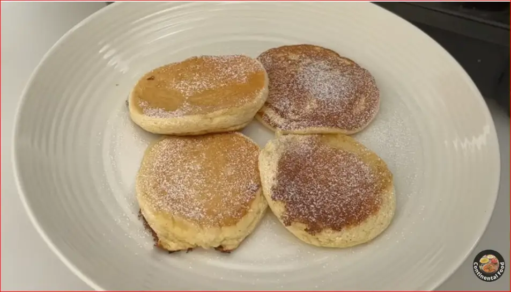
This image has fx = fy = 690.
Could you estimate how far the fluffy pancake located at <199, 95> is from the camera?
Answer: I'd say 0.413 m.
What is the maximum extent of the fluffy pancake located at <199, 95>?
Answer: Estimated 0.083 m.
